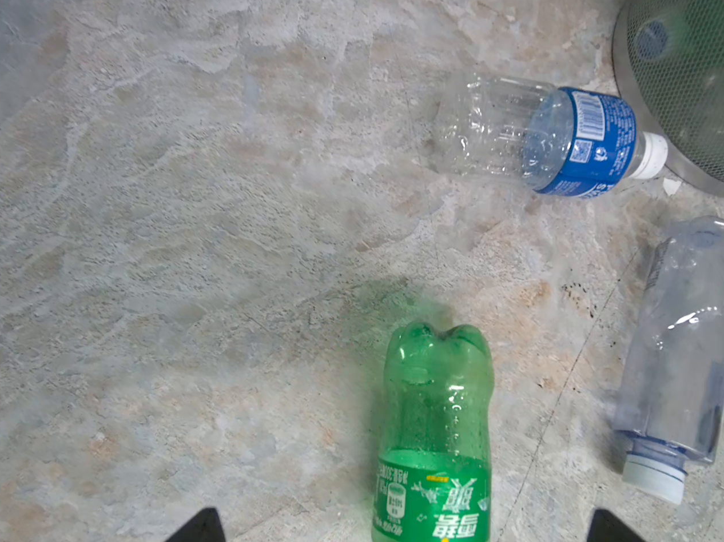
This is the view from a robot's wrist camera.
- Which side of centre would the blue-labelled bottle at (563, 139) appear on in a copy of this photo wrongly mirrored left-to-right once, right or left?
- left
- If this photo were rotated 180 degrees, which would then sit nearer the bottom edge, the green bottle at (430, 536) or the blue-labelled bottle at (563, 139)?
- the blue-labelled bottle
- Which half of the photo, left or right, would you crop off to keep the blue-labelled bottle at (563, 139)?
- left
